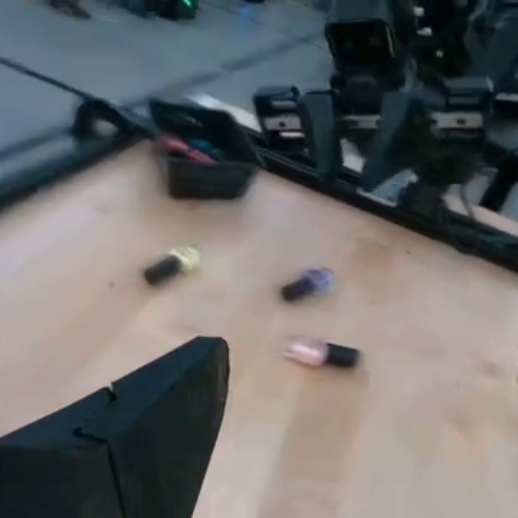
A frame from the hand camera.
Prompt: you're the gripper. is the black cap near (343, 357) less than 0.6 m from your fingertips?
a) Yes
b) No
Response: a) Yes

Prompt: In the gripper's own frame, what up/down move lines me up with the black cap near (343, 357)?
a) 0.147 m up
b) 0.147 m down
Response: b) 0.147 m down

